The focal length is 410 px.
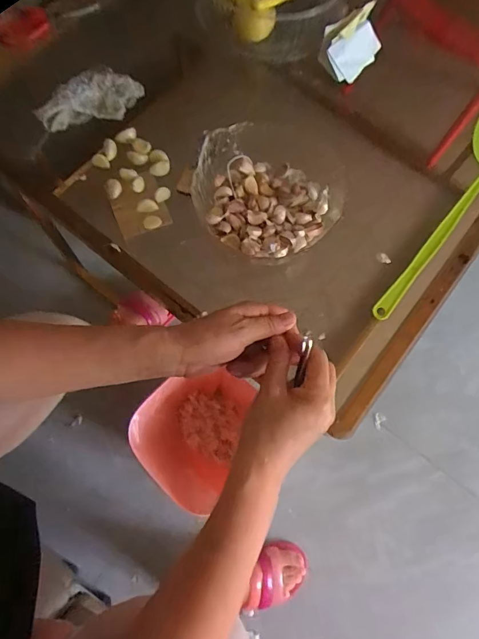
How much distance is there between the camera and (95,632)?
1.296 feet

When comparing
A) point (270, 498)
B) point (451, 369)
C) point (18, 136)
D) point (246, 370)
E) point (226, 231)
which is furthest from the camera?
point (451, 369)

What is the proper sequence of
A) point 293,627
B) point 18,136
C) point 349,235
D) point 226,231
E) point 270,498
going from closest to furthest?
point 270,498
point 226,231
point 18,136
point 293,627
point 349,235

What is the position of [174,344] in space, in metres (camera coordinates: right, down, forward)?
(-0.058, 0.023, 0.365)

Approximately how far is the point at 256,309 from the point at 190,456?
382 mm

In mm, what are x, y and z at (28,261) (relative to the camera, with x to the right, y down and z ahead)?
(-561, -154, 1091)

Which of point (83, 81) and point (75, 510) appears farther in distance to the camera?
point (75, 510)

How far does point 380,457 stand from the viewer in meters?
0.88

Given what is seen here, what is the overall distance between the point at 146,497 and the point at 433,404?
65.8 centimetres

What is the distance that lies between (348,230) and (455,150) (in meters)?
0.35

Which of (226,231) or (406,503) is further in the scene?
(406,503)

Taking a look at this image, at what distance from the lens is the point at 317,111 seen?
912 mm

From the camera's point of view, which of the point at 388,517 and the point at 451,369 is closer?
the point at 388,517

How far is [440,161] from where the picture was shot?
109.4cm

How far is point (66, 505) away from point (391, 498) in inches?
26.45

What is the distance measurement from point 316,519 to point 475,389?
459 mm

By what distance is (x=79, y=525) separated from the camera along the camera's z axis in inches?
32.73

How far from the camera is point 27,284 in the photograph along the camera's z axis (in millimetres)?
1132

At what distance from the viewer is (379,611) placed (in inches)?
31.59

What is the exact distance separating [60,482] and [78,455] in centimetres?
6.2

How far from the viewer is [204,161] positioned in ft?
1.71

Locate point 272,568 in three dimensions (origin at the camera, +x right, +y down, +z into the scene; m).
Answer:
(0.063, 0.468, 0.768)

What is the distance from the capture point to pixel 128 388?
86.7 centimetres
